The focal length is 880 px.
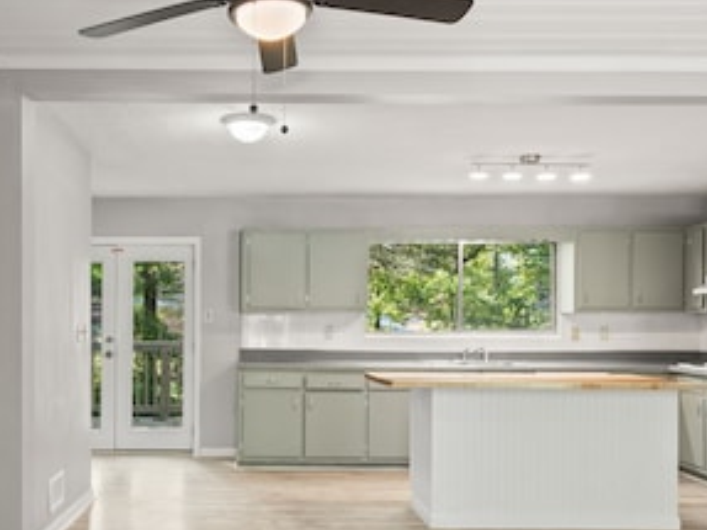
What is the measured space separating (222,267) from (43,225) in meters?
3.40

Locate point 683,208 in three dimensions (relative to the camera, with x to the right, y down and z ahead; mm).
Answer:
(2934, -490, 8270)

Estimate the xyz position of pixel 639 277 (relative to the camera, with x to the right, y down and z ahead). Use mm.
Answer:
(2485, 125, 8018)

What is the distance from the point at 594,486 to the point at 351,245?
3197 millimetres

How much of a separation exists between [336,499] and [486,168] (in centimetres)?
268

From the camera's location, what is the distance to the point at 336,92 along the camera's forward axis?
4086mm

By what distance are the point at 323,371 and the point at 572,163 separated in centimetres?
262

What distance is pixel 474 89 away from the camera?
4.10 metres

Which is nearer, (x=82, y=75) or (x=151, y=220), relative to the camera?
(x=82, y=75)

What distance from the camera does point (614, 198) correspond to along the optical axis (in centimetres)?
821

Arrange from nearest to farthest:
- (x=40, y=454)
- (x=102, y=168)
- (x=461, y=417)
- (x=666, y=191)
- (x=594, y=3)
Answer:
1. (x=594, y=3)
2. (x=40, y=454)
3. (x=461, y=417)
4. (x=102, y=168)
5. (x=666, y=191)

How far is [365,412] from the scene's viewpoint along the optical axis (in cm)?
750

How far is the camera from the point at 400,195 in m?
8.05

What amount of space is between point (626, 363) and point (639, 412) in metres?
2.71

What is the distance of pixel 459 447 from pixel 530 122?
2009 millimetres

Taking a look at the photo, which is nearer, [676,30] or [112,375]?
[676,30]

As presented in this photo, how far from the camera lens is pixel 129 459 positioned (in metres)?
7.64

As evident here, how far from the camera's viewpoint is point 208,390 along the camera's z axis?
7.93 m

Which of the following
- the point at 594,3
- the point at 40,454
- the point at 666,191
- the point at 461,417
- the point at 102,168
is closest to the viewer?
the point at 594,3

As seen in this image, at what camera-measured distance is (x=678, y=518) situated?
5.62 meters

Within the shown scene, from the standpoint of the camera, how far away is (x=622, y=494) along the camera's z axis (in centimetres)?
549

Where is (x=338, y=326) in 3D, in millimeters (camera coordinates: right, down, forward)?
(-150, 573, 8061)

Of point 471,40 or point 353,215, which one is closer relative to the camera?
point 471,40
